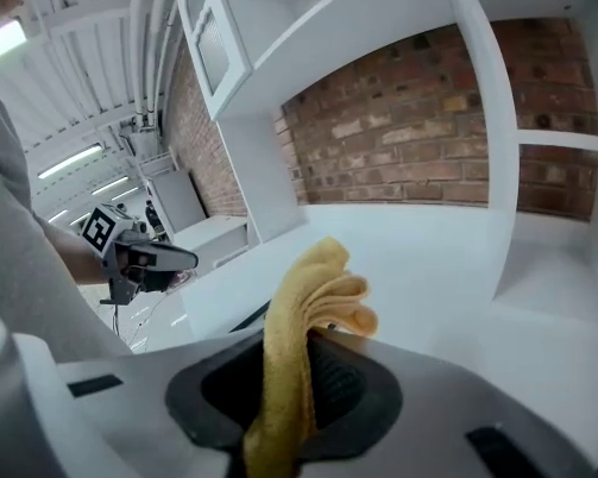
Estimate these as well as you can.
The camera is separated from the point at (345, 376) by 2.6 in.
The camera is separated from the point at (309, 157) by 28.4 in.
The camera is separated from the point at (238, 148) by 23.5 in.
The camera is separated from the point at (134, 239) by 9.0 in.
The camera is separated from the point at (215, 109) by 18.4 in.
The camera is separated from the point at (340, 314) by 4.5 in.
